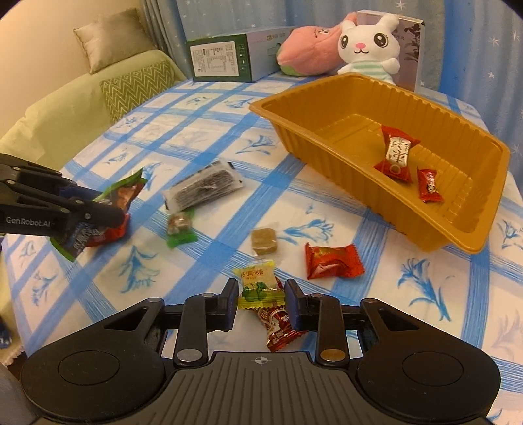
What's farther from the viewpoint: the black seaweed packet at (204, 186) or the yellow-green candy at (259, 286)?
The black seaweed packet is more distant.
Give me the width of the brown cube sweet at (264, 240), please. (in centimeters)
Looks like 2.2 cm.
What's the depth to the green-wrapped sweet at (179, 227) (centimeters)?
Estimated at 22.5 cm.
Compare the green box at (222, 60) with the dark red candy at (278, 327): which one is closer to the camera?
Going with the dark red candy.
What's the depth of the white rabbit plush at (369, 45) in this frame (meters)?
Estimated at 0.304 m.
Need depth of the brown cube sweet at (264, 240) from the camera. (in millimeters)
207 mm from the camera.
